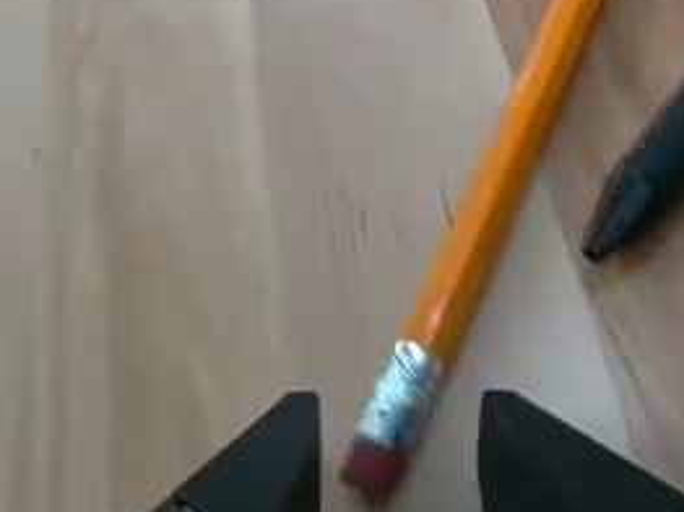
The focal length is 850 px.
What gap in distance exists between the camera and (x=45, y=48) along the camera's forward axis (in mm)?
177

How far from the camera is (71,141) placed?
160mm

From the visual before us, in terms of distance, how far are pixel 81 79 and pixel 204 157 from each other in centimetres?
3.8

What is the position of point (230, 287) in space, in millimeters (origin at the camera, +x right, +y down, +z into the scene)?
(-18, 5, 134)

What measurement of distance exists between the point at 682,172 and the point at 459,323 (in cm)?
3.9

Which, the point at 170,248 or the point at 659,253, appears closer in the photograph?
the point at 659,253

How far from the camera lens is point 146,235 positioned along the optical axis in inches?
5.66

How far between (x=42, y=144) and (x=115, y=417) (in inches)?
2.46

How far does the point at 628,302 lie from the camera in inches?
4.63

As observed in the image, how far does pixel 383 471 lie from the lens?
0.361 feet

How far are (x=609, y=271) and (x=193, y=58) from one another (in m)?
0.09

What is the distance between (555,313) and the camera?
0.12 meters

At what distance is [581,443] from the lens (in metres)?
0.09

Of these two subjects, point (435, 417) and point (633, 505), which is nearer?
point (633, 505)

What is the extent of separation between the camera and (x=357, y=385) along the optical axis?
0.12m

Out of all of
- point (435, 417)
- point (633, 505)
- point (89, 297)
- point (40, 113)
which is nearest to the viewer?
point (633, 505)

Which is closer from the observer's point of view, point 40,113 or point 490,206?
point 490,206

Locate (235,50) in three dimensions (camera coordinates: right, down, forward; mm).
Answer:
(-20, -39, 164)

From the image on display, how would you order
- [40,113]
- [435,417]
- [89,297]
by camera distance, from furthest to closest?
1. [40,113]
2. [89,297]
3. [435,417]

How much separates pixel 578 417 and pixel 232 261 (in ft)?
0.19

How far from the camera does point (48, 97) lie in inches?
6.65

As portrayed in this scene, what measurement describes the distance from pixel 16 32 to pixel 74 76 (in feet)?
0.08

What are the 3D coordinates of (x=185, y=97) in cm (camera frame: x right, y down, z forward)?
(-2.9, -3.0, 16.0)
